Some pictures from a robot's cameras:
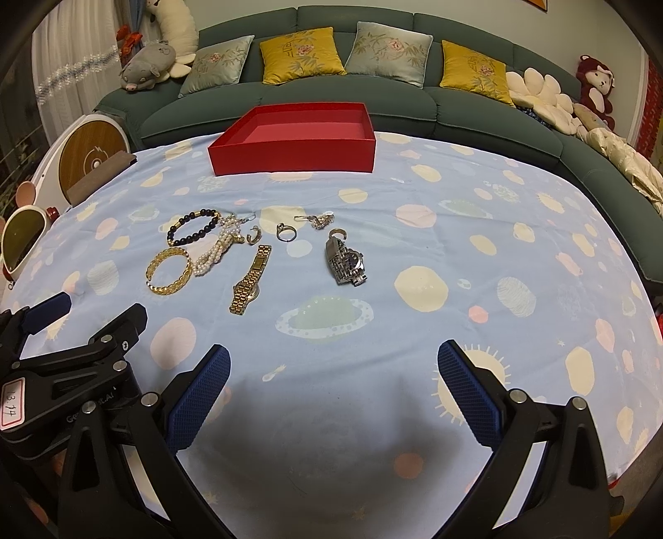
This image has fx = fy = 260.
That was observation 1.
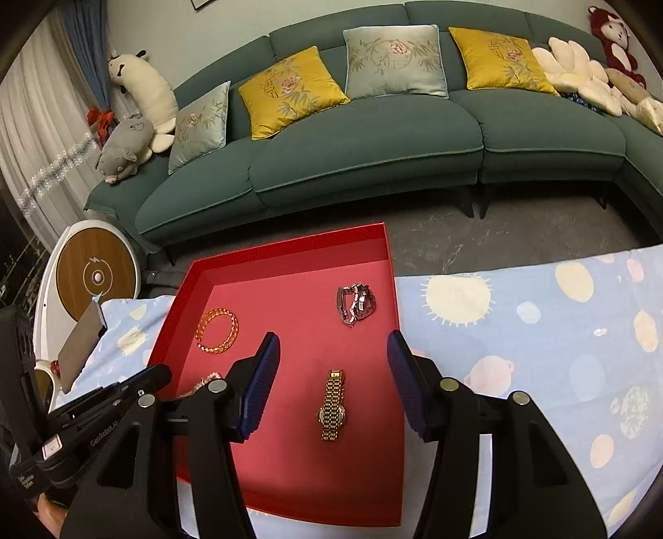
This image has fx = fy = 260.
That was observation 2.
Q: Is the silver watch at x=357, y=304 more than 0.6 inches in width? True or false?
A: True.
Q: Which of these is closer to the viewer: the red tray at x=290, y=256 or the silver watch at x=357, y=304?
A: The silver watch.
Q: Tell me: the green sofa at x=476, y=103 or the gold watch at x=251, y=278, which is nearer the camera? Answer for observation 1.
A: The gold watch.
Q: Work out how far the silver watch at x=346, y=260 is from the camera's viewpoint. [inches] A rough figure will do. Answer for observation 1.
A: 9 inches.
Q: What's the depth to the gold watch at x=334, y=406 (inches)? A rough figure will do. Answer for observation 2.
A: 7 inches.
